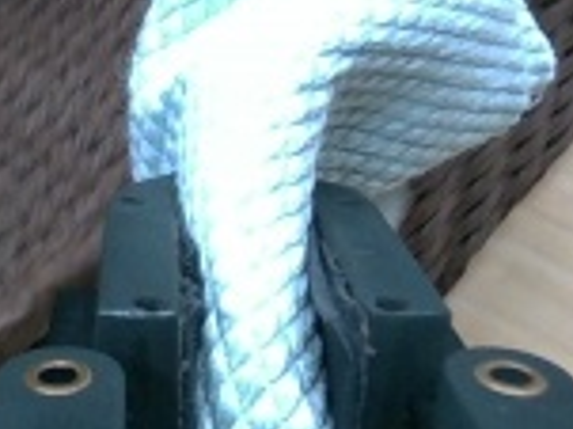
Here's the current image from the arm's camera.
Estimate the distance between the camera and the cloth located at (x=328, y=24). Give it in meters. No need to be exact. Number only. -> 0.09
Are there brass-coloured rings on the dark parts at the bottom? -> Yes, one on each side.
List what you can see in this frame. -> A pale cloth, dark gripper jaws, a brown woven surface and a light tan surface in the corner.
How far from the camera would you say point (x=563, y=263) is? Give it in meters. No need to be exact. Number only. -> 0.27
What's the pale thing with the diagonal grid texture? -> It looks like a piece of textured cloth.
